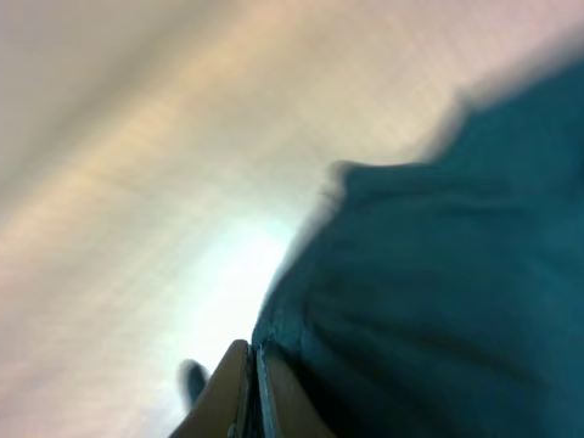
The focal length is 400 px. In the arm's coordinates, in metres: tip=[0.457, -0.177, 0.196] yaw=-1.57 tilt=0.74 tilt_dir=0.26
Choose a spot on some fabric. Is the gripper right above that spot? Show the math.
Fabric: pixel (453, 318)
Where the gripper would land: (318, 341)
Error right in the picture: about 0.095 m
Error up in the picture: about 0.017 m
Picture right, in the arm's axes = (cos(yaw), sin(yaw)) = (cos(-1.57), sin(-1.57)) = (0.001, -1.000)
Picture up, in the arm's axes = (-sin(yaw), cos(yaw)) = (1.000, 0.001)
Move = error right * picture right + error up * picture up = 0.095 * (0.001, -1.000) + 0.017 * (1.000, 0.001) = (0.017, -0.095) m
Target = tip + move = (0.457, -0.177) + (0.017, -0.095) = (0.474, -0.272) m
Length of the move = sqrt(0.017^2 + (-0.095)^2) = 0.097 m
Lined up (within 0.02 m)? 0.097 >= 0.02, so no
